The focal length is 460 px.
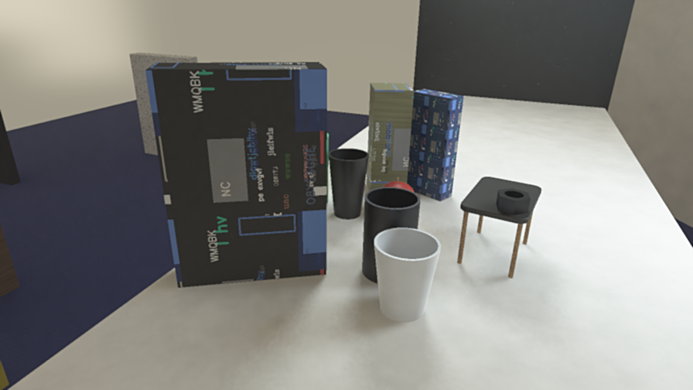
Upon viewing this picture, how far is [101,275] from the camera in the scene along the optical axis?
2.24 m

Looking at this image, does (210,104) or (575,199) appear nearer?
(210,104)

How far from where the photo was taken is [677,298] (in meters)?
0.59

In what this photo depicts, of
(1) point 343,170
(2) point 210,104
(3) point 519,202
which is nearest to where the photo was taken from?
(2) point 210,104

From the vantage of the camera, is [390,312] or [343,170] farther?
[343,170]

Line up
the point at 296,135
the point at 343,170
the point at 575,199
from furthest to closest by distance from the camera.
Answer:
the point at 575,199 > the point at 343,170 > the point at 296,135

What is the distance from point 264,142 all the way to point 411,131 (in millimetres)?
401

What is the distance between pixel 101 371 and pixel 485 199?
50.6 cm

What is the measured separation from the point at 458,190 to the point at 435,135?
14.5 cm

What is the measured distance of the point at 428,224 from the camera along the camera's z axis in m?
0.78

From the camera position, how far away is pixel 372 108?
0.84 meters

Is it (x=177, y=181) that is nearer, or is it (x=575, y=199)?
(x=177, y=181)

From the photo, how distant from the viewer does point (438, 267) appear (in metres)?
0.65

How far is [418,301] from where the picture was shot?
527 mm

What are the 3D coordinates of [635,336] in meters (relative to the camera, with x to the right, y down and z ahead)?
(0.331, 0.162, 0.524)

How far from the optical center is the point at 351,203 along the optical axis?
2.534 feet

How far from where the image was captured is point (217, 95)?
0.51 meters

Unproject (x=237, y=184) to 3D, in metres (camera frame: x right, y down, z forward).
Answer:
(-0.131, -0.013, 0.554)

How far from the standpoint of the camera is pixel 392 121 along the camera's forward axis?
2.707 ft

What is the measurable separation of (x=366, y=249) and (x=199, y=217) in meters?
0.22

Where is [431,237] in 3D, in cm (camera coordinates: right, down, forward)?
(10.1, 5.0, 54.5)

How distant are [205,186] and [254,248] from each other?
0.344 ft

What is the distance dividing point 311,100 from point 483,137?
2.827ft
